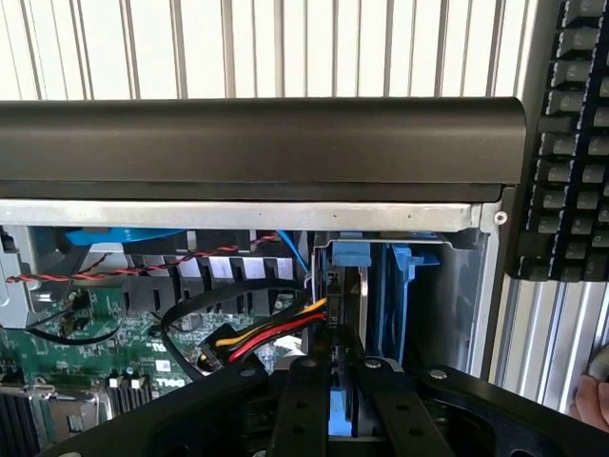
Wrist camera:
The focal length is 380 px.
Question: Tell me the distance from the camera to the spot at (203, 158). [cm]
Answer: 13.9

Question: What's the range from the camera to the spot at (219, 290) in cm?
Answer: 23.5

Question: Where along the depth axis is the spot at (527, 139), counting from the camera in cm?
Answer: 28.2

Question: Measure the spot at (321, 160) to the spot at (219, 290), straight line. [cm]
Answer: 13.1

